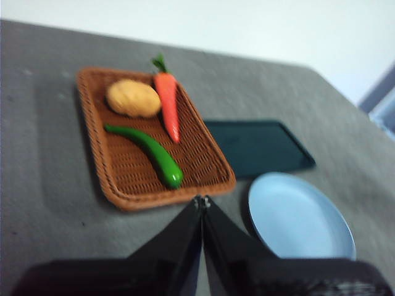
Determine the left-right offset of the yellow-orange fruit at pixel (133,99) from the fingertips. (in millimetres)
116 left

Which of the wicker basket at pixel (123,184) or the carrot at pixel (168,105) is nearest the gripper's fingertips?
wicker basket

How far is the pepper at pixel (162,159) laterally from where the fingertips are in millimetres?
61 left

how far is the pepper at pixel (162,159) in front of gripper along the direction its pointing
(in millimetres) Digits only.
276

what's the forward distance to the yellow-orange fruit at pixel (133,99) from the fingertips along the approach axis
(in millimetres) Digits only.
358

